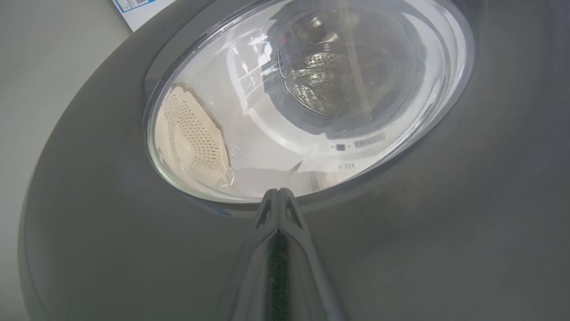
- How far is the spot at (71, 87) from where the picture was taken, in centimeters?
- 38.6 cm
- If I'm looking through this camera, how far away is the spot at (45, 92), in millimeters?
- 352 mm
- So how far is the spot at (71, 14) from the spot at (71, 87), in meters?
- 0.135 m
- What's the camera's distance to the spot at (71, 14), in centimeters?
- 37.3 cm
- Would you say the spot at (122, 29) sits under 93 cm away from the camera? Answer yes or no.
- Yes
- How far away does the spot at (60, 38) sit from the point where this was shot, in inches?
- 14.3 in
